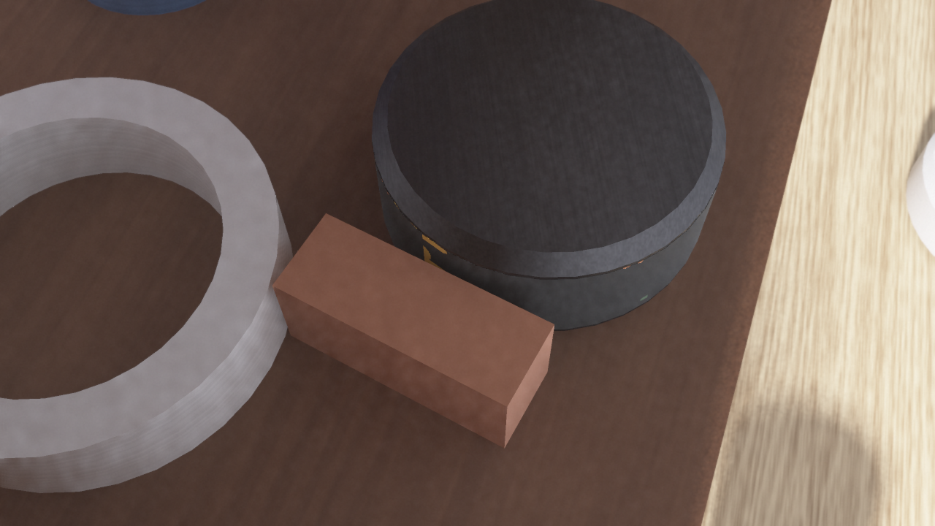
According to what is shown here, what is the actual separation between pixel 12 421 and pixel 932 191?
1.764 ft

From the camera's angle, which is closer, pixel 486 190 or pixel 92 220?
pixel 486 190

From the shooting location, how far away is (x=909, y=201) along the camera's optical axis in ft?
2.03

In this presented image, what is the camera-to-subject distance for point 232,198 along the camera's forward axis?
0.785 feet

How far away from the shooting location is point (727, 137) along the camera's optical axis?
0.28 m

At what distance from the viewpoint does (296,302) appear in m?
0.23

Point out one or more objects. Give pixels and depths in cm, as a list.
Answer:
- can (549,155): 23.1 cm

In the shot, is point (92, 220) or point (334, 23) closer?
point (92, 220)

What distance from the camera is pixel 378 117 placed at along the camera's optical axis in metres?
0.24

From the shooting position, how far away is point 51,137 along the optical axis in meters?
0.26

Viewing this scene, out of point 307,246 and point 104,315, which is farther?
point 104,315

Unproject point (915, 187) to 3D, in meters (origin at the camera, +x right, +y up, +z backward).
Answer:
(0.274, 0.046, -0.612)

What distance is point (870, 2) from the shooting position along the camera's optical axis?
713 millimetres

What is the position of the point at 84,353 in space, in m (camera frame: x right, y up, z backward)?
(-0.094, -0.022, -0.246)

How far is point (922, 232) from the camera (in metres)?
0.61

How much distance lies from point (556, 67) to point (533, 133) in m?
0.02

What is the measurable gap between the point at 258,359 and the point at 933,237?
491mm
